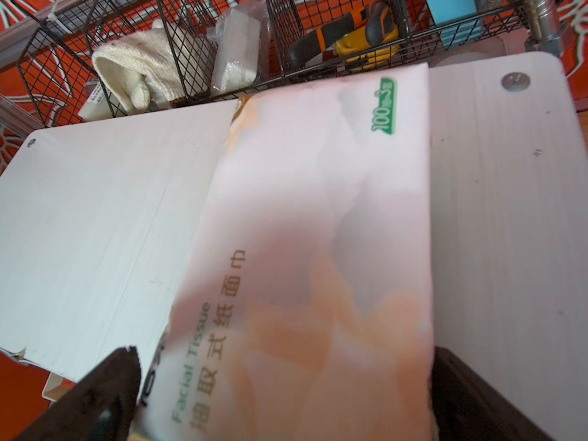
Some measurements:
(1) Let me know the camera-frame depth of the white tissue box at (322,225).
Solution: 3.8 inches
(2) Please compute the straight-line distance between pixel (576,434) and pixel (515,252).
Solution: 2.2 inches
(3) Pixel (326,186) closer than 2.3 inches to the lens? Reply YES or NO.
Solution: NO
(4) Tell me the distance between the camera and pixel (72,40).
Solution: 16.5 inches
